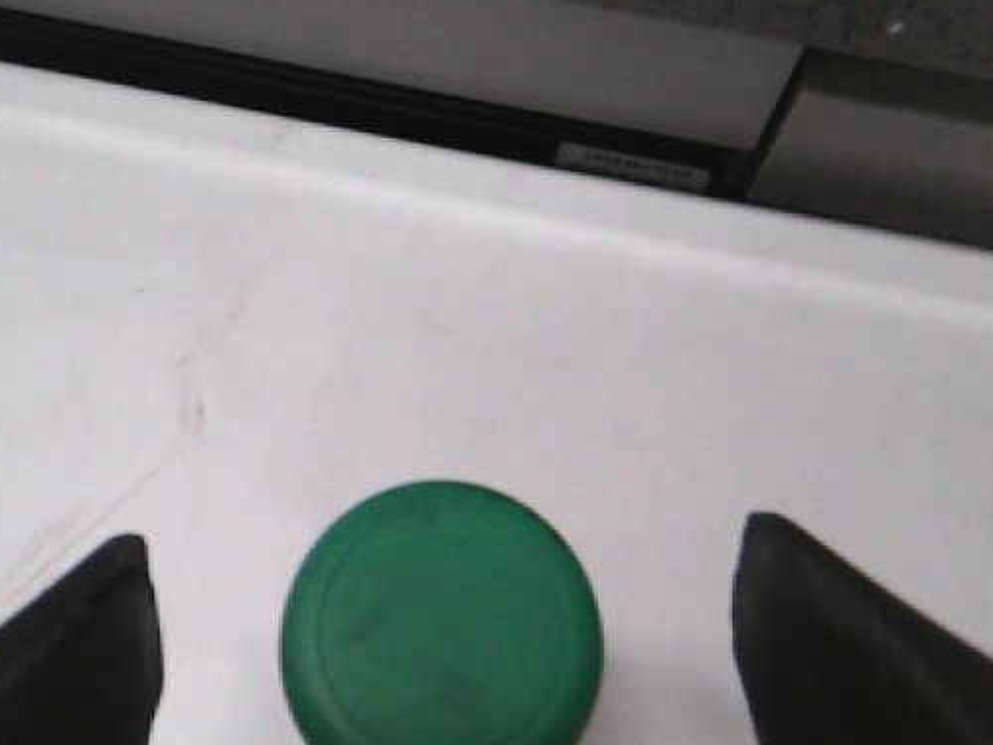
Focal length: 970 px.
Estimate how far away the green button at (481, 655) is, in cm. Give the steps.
Real size ~ 3.8 cm
Edges: (279, 655), (603, 655)
Size in the image = 603 - 279 = 324 px
Distance from the camera = focal length * real size / size in the image = 970 * 3.8 / 324 = 11.4 cm
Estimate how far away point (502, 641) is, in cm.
11.4
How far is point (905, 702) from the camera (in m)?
0.08
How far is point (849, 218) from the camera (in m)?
0.26
